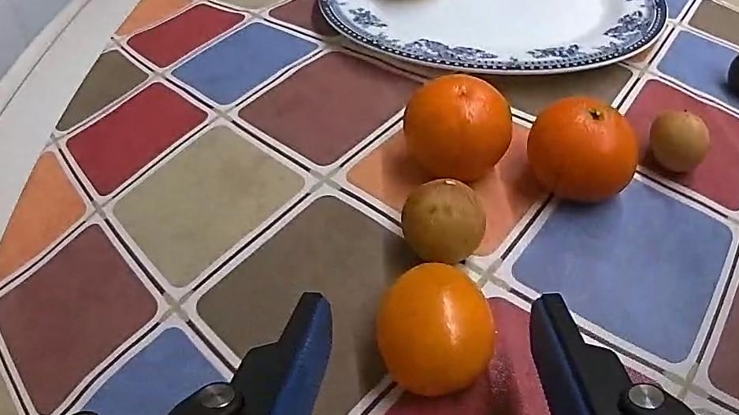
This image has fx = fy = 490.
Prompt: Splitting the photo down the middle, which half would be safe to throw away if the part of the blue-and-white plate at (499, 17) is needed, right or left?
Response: left

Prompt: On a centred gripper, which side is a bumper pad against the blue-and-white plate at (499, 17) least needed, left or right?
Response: left

